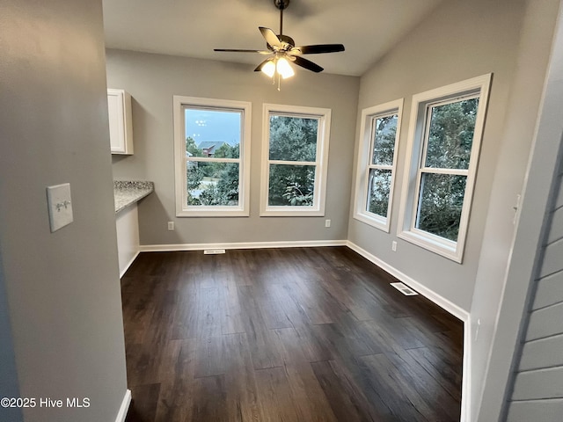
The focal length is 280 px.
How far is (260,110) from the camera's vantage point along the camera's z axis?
13.0ft

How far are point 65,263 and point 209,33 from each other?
3.23 m

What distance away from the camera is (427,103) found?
302cm

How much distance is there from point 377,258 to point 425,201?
3.44 ft

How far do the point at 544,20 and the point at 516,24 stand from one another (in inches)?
36.5

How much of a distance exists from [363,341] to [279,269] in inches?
60.9

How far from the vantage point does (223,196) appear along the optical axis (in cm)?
425

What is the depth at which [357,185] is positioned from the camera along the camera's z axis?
4316mm

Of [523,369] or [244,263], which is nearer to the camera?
[523,369]

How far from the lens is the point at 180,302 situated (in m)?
2.60

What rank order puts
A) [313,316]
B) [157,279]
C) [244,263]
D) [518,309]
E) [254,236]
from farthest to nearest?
[254,236], [244,263], [157,279], [313,316], [518,309]

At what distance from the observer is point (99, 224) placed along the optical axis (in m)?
1.14

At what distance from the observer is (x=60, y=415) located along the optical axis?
82cm

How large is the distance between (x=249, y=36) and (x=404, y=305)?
340 centimetres

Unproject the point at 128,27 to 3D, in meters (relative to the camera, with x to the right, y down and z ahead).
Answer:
(-1.70, -2.04, 3.07)

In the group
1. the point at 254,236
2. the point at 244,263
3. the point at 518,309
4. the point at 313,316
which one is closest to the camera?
the point at 518,309

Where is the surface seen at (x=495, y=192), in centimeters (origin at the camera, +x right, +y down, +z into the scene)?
(157, -14, 203)

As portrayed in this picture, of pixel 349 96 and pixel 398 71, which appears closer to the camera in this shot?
pixel 398 71

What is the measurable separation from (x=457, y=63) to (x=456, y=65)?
0.07 feet

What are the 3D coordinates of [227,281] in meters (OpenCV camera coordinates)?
(-0.60, 0.79, 3.08)

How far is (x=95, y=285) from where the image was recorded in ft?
3.61

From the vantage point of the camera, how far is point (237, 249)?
4242 millimetres

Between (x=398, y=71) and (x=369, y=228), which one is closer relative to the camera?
(x=398, y=71)
